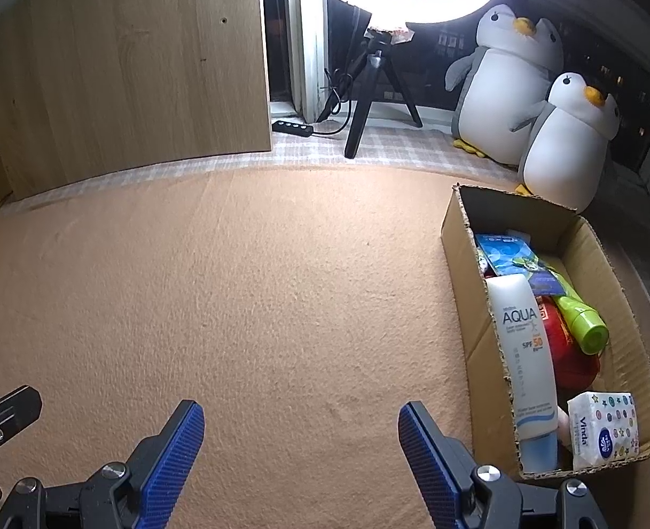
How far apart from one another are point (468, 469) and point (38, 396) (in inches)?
7.56

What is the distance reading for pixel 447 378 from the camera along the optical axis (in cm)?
23.6

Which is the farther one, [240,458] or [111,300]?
[111,300]

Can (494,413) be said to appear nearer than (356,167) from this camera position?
Yes

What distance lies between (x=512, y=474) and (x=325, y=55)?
0.575 metres

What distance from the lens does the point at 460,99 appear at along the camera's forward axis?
0.473 metres

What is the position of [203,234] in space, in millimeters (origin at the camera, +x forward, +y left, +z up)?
(343, 131, 36)

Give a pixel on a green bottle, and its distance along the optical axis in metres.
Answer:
(583,322), 0.185 metres

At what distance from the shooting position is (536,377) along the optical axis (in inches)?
7.00

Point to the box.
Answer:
(464,269)

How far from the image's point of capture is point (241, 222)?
355 mm

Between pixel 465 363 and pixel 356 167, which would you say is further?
pixel 356 167

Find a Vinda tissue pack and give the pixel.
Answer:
[601,428]

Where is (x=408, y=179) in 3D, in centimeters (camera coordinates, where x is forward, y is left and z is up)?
(41.5, -11.0, 11.3)

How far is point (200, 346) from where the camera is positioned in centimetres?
25.1

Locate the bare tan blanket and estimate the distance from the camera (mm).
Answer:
(244, 296), 286 mm

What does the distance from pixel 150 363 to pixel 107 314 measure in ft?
0.273

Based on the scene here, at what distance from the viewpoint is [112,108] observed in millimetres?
398

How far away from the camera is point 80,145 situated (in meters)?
0.424

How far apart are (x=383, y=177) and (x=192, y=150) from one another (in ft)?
0.932

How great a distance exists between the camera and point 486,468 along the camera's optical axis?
6.6 centimetres

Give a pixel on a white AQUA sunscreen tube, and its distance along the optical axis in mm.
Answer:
(524, 354), 186 mm
